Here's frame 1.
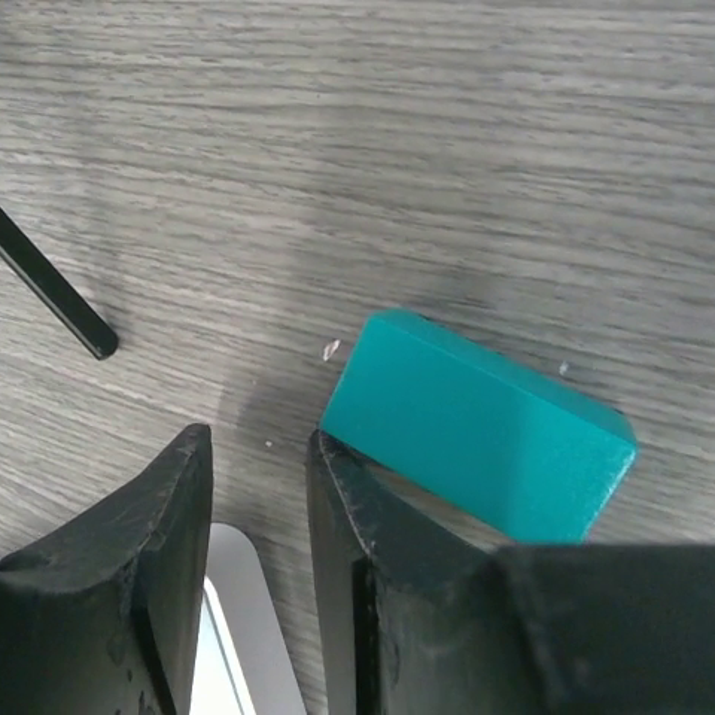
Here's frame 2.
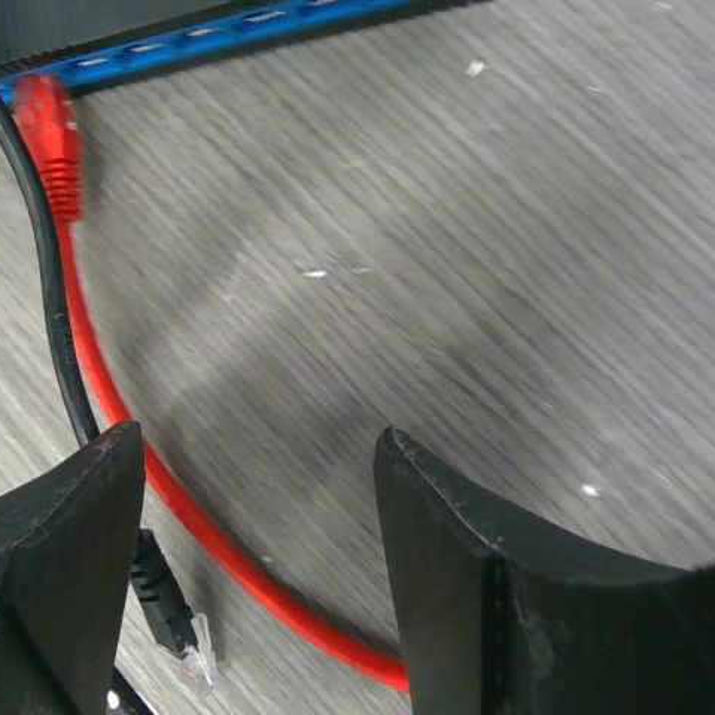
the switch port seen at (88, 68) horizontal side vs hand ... Left.
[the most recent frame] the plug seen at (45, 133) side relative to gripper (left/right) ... Left.
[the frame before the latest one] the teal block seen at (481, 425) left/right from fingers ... Right 3.9 centimetres.
